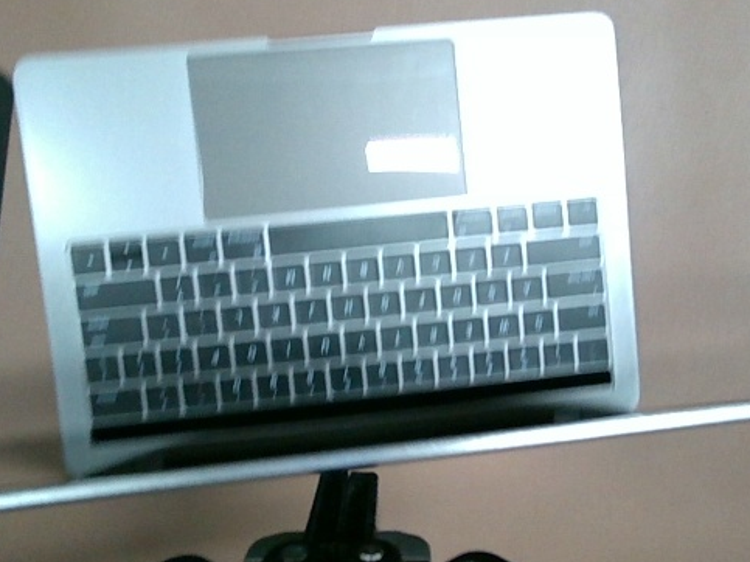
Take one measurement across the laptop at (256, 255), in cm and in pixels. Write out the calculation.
True span ≈ 30.5 cm
Endpoints: (40, 273), (627, 225)
Span in the image = sqrt((627 - 40)^2 + (273 - 225)^2) = 589 px
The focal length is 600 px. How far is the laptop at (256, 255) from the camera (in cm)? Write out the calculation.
Distance = focal length * true span / span in the image = 600 * 30.5 / 589 = 31.1 cm
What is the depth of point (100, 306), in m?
0.30
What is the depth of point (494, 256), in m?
0.32
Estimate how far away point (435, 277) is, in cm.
31.4
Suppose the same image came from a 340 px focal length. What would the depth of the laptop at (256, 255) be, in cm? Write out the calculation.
Distance = focal length * true span / span in the image = 340 * 30.5 / 589 = 17.6 cm
